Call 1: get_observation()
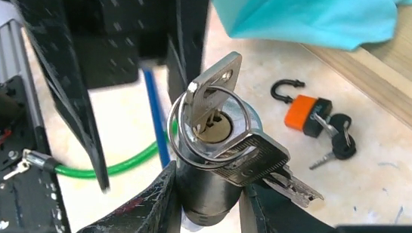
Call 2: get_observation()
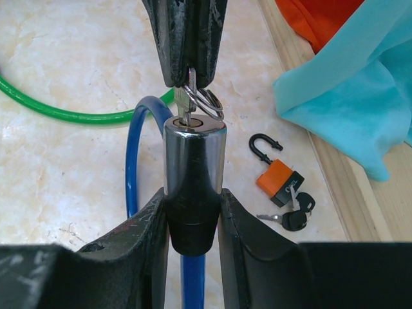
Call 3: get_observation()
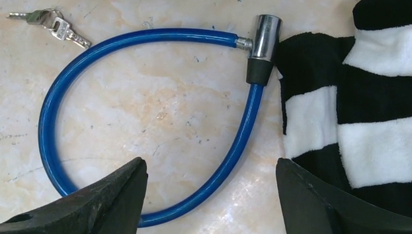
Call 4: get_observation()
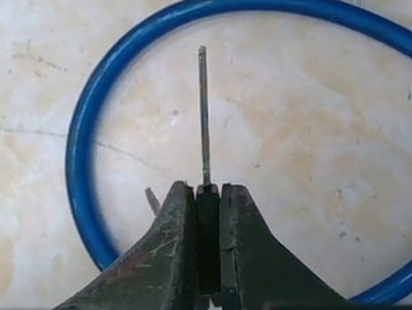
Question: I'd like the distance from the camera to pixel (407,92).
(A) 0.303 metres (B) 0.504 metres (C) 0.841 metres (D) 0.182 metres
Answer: A

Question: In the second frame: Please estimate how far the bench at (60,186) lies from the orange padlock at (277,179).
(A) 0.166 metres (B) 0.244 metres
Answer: B

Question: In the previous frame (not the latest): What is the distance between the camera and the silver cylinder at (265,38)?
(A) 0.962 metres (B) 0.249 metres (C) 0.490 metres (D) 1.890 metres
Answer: B

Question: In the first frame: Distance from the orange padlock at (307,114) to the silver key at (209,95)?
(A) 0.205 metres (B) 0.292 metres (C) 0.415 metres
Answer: B

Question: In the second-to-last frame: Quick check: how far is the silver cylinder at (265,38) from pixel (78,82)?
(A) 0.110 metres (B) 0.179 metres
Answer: B

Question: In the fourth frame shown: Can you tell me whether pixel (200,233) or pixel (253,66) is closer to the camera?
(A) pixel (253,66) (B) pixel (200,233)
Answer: B

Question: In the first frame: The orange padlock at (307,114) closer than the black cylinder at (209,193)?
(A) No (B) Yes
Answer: A

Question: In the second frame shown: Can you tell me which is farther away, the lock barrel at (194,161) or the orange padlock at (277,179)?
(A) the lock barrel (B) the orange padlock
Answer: B

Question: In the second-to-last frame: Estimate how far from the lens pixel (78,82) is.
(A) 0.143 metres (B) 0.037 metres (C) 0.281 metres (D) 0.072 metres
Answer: C

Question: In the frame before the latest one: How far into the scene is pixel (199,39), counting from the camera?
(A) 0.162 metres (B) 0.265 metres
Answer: B

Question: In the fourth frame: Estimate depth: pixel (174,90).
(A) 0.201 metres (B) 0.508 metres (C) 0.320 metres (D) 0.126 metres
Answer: C

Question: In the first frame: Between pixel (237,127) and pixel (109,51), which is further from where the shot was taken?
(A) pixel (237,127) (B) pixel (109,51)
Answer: B

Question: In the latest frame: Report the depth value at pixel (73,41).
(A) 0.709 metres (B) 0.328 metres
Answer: B

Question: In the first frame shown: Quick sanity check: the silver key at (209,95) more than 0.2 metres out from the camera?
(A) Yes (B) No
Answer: B

